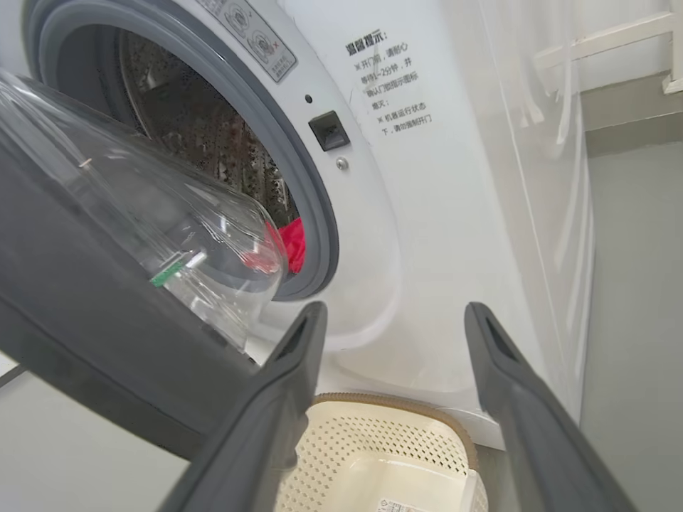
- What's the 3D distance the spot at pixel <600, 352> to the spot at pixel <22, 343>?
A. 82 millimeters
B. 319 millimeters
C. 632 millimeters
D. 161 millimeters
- C
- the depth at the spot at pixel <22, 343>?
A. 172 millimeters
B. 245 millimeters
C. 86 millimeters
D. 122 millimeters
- D
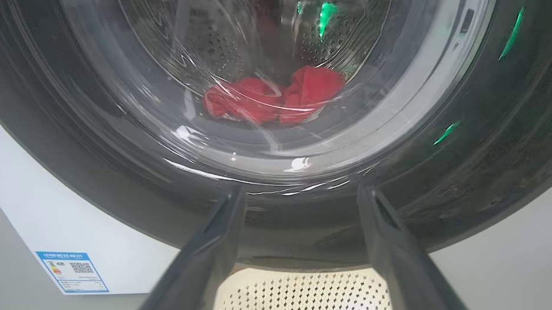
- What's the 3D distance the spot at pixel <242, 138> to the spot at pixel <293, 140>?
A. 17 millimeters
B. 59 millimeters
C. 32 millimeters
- B
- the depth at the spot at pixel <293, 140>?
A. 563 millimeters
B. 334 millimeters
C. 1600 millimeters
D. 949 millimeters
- B
